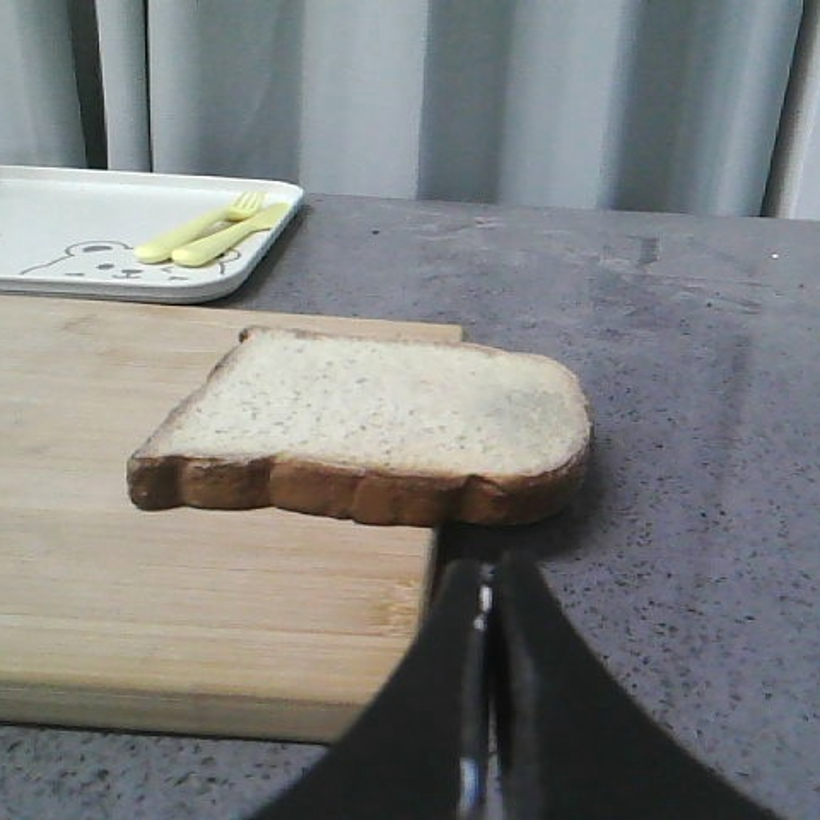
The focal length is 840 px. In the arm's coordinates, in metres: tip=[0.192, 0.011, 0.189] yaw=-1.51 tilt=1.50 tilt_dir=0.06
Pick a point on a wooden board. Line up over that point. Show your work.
Wooden board: at (96, 610)
Where the gripper would land: below the picture
Offset right in the picture ≈ -0.100 m
Offset up in the picture ≈ 0.076 m
Picture right, in the arm's axes = (cos(yaw), sin(yaw)) = (cos(-1.51), sin(-1.51)) = (0.061, -0.998)
Picture up, in the arm's axes = (-sin(yaw), cos(yaw)) = (0.998, 0.061)
Move = offset right · picture right + offset up · picture up = -0.100 · (0.061, -0.998) + 0.076 · (0.998, 0.061) = (0.070, 0.104) m
New position = tip + move = (0.192, 0.011) + (0.070, 0.104) = (0.262, 0.115) m
Length of the move = √(0.070² + 0.104²) = 0.125 m
Already lined up (within 0.02 m)? 0.125 ≥ 0.02, so no
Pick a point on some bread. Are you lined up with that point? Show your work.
Bread: at (422, 434)
Where the gripper would land: below the picture
Offset right in the picture ≈ -0.022 m
Offset up in the picture ≈ 0.146 m
Picture right, in the arm's axes = (cos(yaw), sin(yaw)) = (cos(-1.51), sin(-1.51)) = (0.061, -0.998)
Picture up, in the arm's axes = (-sin(yaw), cos(yaw)) = (0.998, 0.061)
Move = offset right · picture right + offset up · picture up = -0.022 · (0.061, -0.998) + 0.146 · (0.998, 0.061) = (0.144, 0.031) m
New position = tip + move = (0.192, 0.011) + (0.144, 0.031) = (0.336, 0.042) m
Length of the move = √(0.144² + 0.031²) = 0.147 m
Lined up (within 0.02 m)? 0.147 ≥ 0.02, so no
